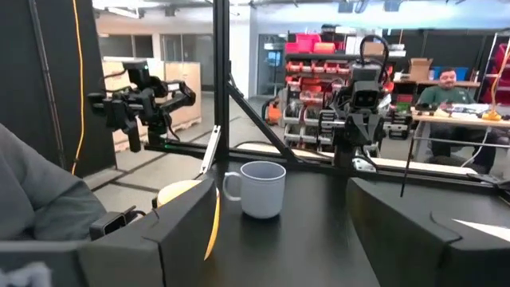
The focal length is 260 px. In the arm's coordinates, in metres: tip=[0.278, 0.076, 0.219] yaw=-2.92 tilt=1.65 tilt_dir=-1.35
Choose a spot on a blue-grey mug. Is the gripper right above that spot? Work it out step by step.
Blue-grey mug: at (261, 189)
Going straight down, the gripper lands: below the picture
Gap right in the picture ≈ 0.000 m
Gap up in the picture ≈ 0.318 m
Picture right, in the arm's axes = (cos(yaw), sin(yaw)) = (cos(-2.92), sin(-2.92)) = (-0.976, -0.220)
Picture up, in the arm's axes = (-sin(yaw), cos(yaw)) = (0.220, -0.976)
Move = gap right · picture right + gap up · picture up = 0.000 · (-0.976, -0.220) + 0.318 · (0.220, -0.976) = (0.070, -0.310) m
Target = tip + move = (0.278, 0.076) + (0.070, -0.310) = (0.348, -0.234) m
Length of the move = √(0.070² + (-0.310)²) = 0.318 m
Lined up (within 0.02 m)? 0.318 ≥ 0.02, so no
